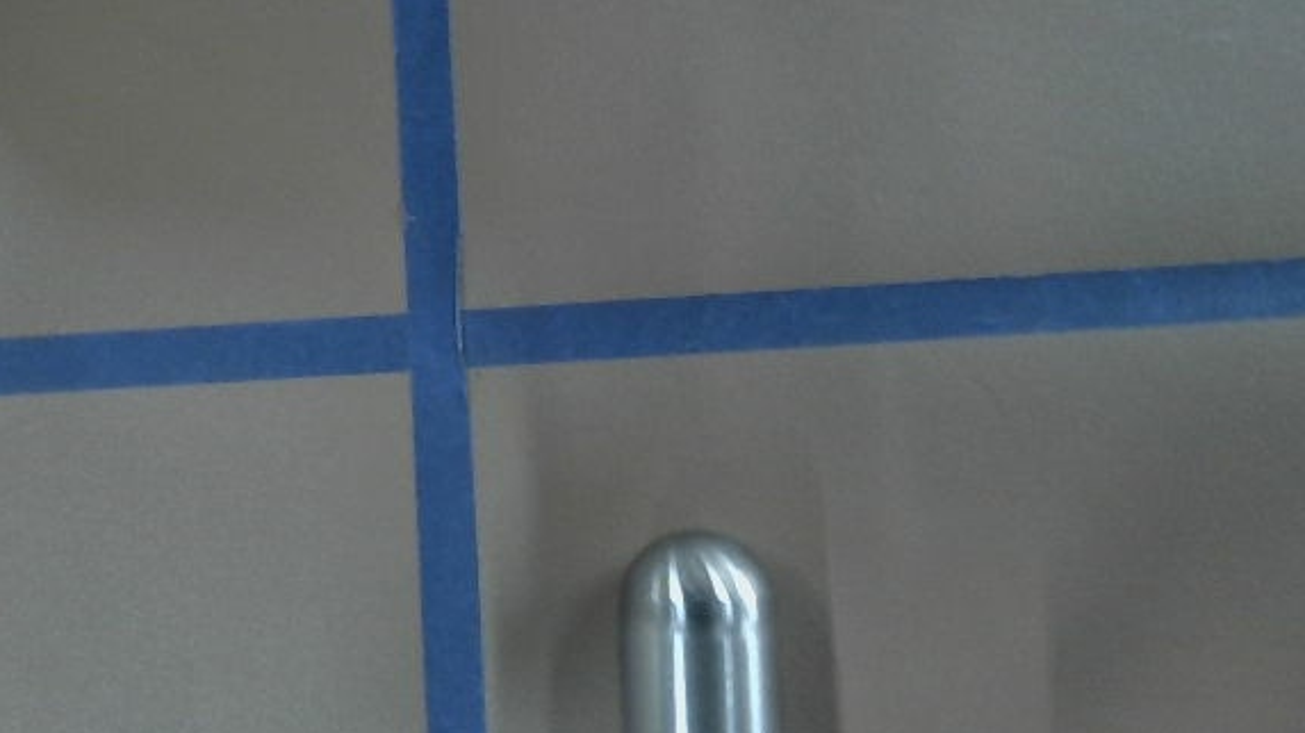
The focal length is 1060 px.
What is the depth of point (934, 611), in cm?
17.6
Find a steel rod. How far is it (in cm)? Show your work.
Pixel: (698, 693)
Edges: (624, 698), (775, 690)
Size in the image = √((775 − 624)² + (698 − 690)²) = 151 px
Physical size ≈ 2.5 cm
Distance from the camera = focal length × physical size / size in the image = 1060 × 2.5 / 151 = 17.5 cm
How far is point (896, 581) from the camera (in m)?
0.176
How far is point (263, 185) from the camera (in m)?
0.184
